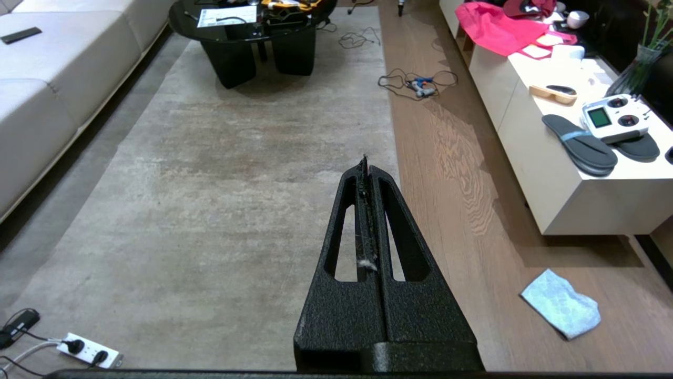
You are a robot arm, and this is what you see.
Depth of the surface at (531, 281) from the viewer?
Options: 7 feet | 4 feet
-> 4 feet
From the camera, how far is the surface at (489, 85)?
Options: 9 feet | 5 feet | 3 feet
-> 5 feet
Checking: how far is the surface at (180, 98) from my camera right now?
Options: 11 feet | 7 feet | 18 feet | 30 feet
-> 7 feet
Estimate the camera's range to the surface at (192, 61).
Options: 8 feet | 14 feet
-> 8 feet
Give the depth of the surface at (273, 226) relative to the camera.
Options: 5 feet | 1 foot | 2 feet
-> 5 feet
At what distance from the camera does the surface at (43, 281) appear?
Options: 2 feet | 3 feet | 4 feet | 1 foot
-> 4 feet
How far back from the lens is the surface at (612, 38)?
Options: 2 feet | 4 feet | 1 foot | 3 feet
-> 4 feet
